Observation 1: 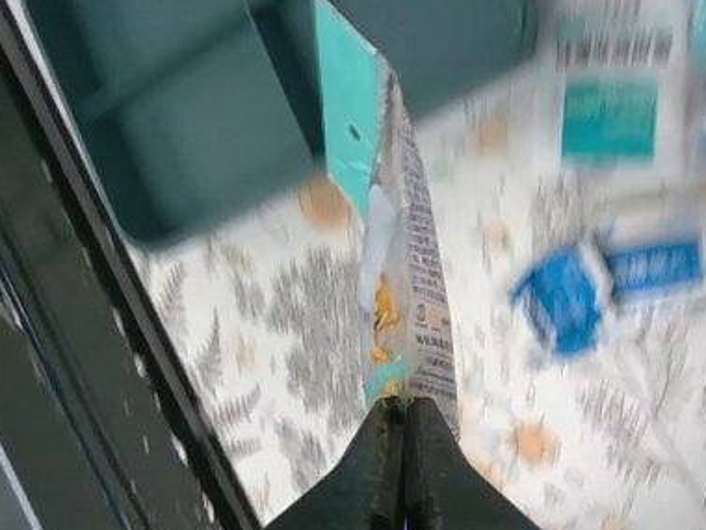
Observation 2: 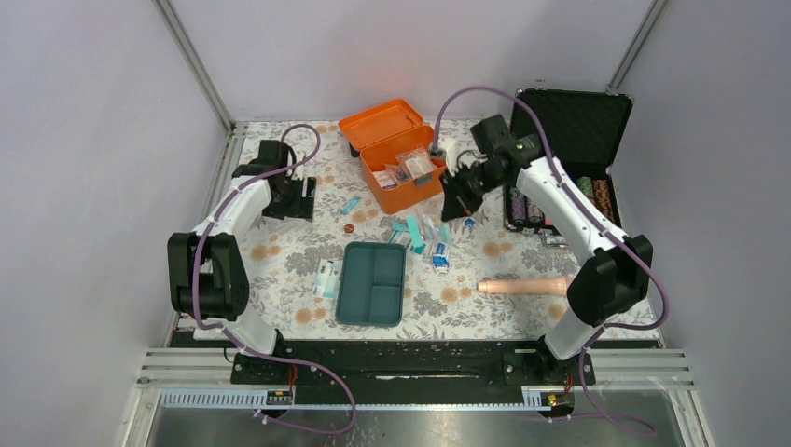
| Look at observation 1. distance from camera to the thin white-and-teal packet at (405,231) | 14.5 cm |
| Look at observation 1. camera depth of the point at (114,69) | 41.0 cm |
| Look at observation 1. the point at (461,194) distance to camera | 34.2 cm |
